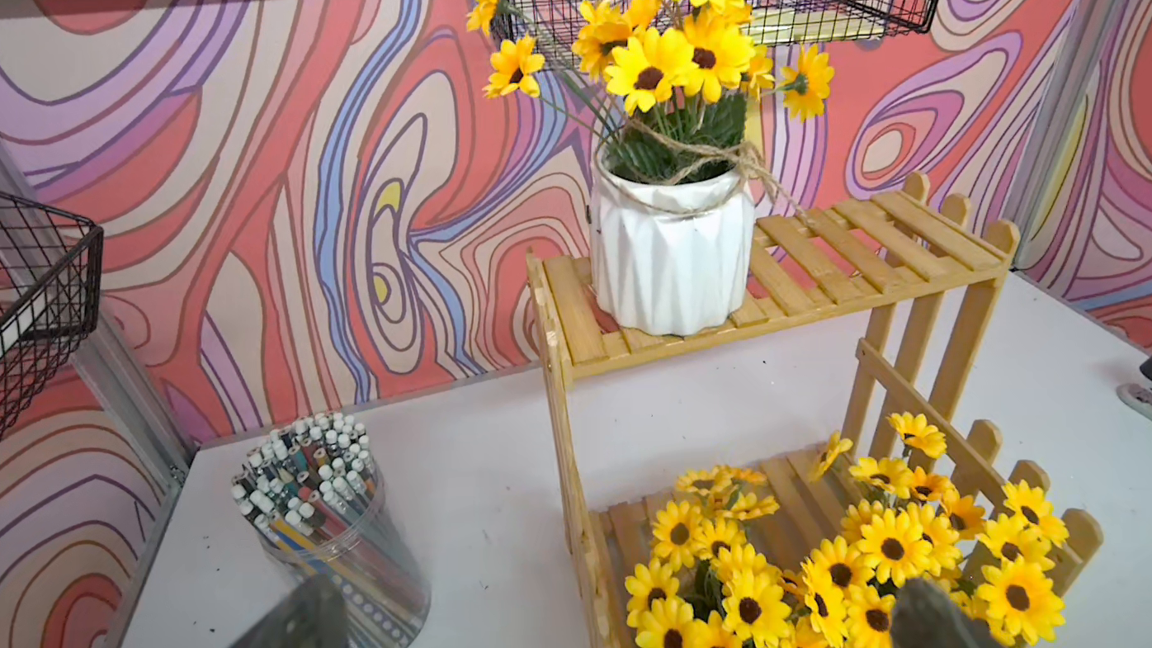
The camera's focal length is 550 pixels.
> What width must the gripper clear to close on the white ribbed sunflower pot @ x=668, y=259? Give it in mm.
82mm
> How far is the white ribbed sunflower pot @ x=668, y=259 from me, looking through this camera? Give it in mm.
Maybe 274mm.
